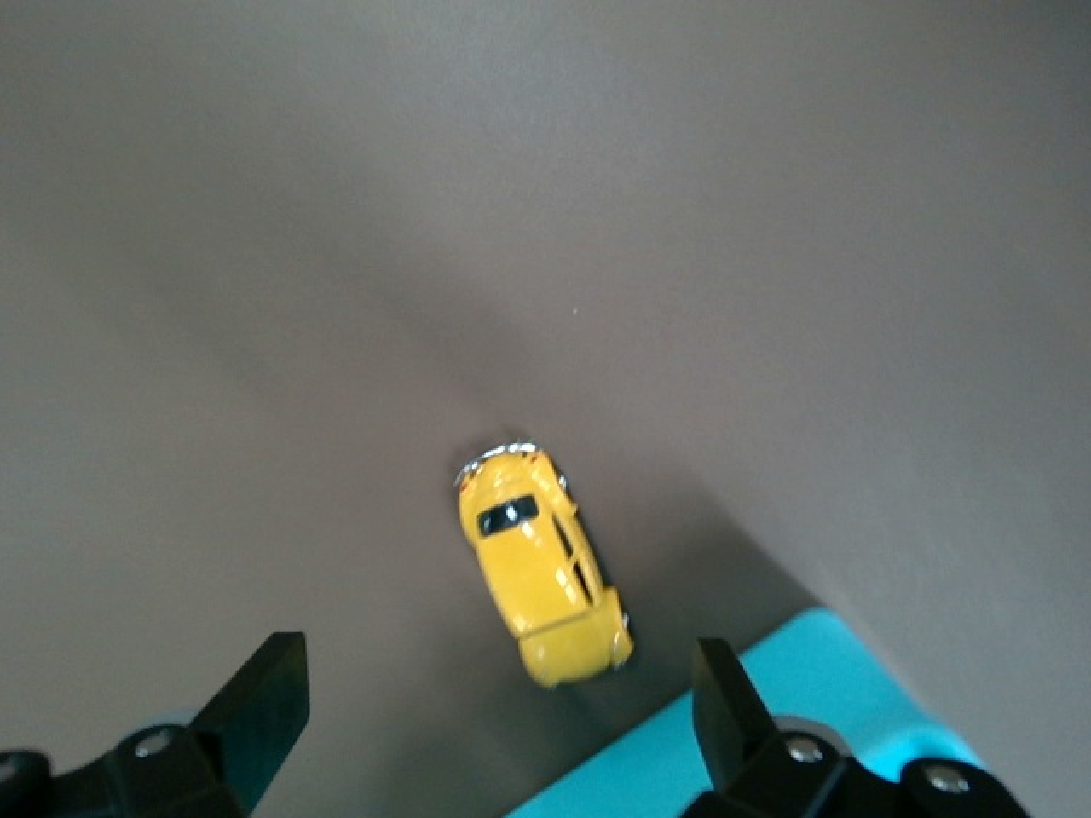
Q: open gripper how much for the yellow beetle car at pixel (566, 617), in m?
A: 0.044
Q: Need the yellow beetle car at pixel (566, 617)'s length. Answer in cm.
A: 10.4
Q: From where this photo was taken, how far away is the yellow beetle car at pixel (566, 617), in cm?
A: 26.8
